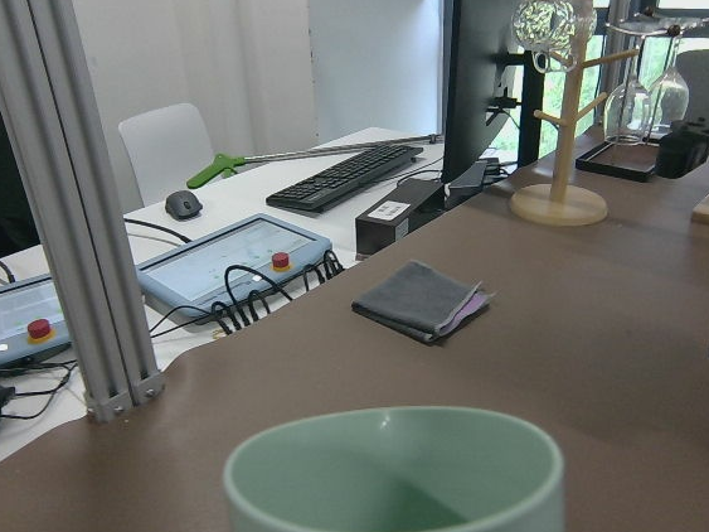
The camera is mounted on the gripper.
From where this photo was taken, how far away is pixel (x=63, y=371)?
0.79 m
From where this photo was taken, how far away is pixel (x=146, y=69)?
2.48 m
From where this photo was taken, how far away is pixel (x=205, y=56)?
2.52 m
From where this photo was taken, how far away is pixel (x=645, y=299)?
0.70 m
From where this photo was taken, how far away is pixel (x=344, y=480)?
0.19 m
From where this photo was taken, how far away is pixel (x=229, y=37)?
2.47 m
